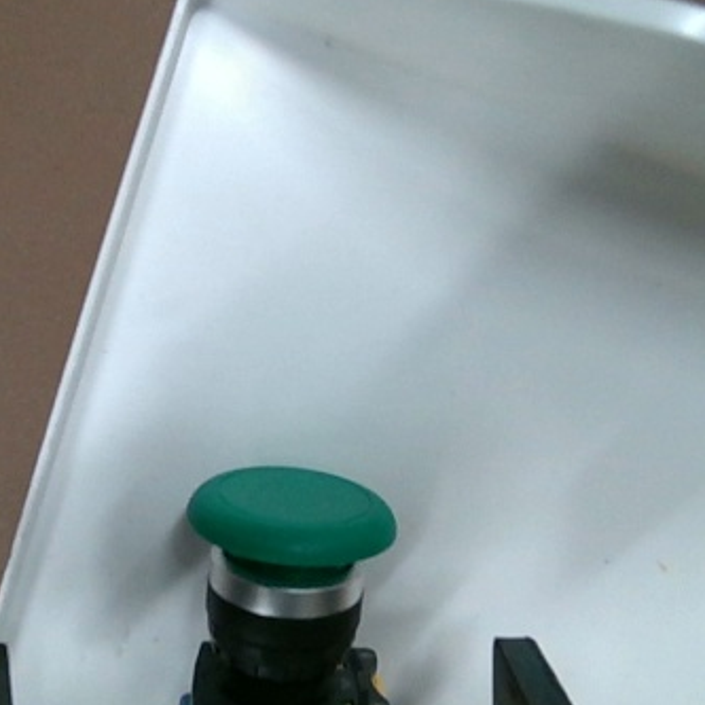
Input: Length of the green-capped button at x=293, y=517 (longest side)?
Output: 4.8 cm.
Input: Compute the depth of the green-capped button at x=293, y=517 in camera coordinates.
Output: 18.6 cm.
